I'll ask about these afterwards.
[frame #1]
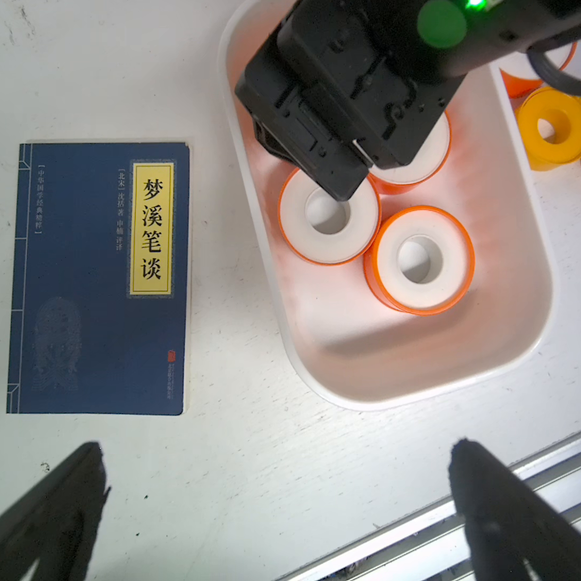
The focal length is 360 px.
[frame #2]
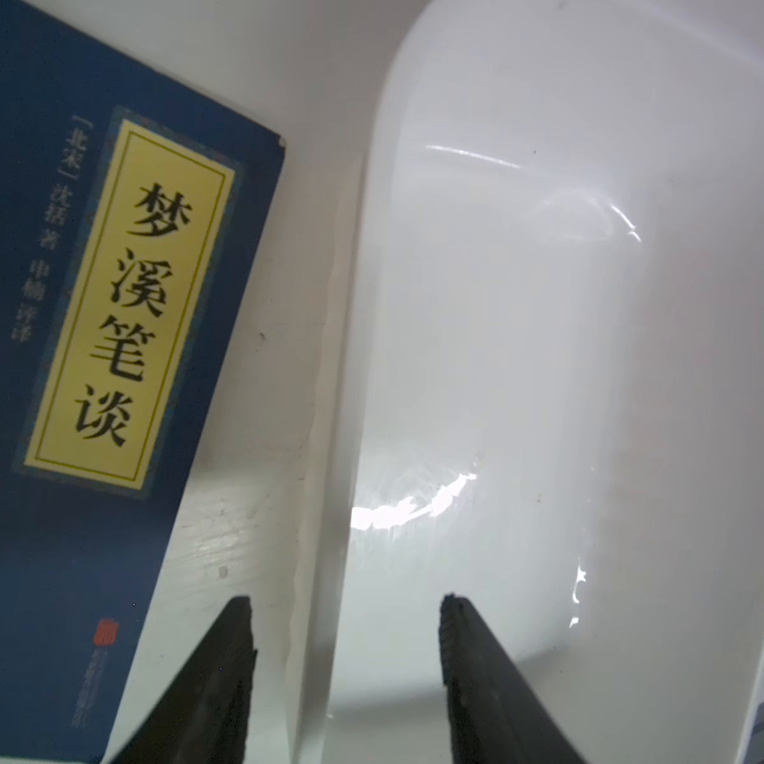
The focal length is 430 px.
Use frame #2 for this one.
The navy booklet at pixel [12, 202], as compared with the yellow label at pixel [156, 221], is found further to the left in the image.
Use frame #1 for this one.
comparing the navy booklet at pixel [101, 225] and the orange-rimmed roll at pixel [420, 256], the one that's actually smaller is the orange-rimmed roll.
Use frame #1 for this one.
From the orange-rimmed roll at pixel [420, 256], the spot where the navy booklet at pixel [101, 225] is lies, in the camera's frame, 9 inches left, 1 inch up and 0 inches back.
